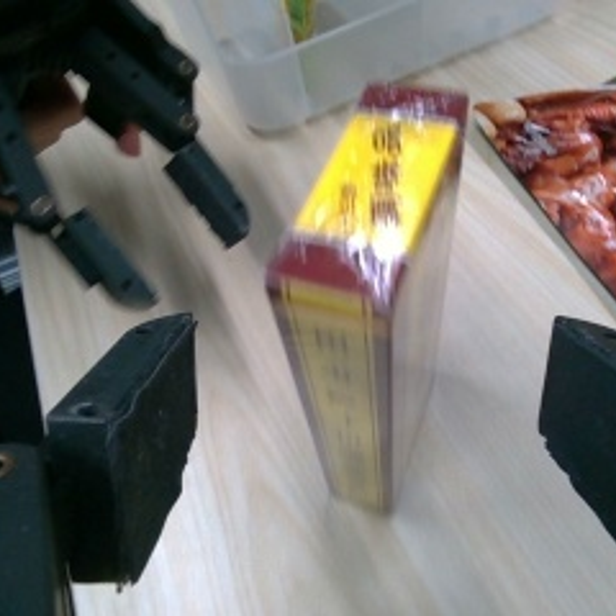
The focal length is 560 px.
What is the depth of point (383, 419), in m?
0.135
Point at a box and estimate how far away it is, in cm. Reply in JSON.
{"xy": [358, 263], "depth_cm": 10.8}
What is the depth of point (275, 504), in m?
0.194
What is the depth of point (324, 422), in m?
0.149
